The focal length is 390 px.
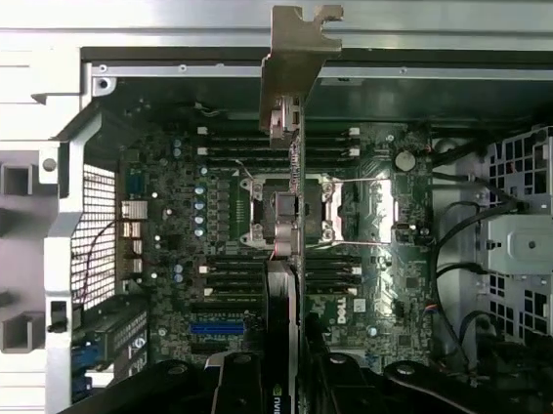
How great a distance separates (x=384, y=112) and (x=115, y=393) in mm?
325

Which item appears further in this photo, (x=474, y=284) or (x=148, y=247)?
(x=474, y=284)

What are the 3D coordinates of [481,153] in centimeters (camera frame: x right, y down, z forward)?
(21.6, -5.6, 41.0)

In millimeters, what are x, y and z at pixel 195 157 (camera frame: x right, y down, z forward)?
(-81, -49, 384)

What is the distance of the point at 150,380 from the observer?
0.092 metres

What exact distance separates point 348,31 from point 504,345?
0.340m

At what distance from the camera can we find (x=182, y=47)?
23.7cm

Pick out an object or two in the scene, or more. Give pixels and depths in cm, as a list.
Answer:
- green motherboard (383, 256): 38.8 cm
- gpu (292, 267): 14.4 cm
- processor socket (314, 211): 38.6 cm

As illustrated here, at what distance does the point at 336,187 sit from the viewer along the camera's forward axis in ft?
1.246

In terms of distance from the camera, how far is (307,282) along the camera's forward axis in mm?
389

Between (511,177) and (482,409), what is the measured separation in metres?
0.345

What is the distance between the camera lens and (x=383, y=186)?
0.345 meters

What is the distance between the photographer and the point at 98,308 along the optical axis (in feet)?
1.001

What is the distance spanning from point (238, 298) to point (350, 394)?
30.5 centimetres

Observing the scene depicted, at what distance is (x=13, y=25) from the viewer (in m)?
0.403

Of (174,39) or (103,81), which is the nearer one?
(103,81)

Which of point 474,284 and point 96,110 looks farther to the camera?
point 474,284

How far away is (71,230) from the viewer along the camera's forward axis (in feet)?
0.772
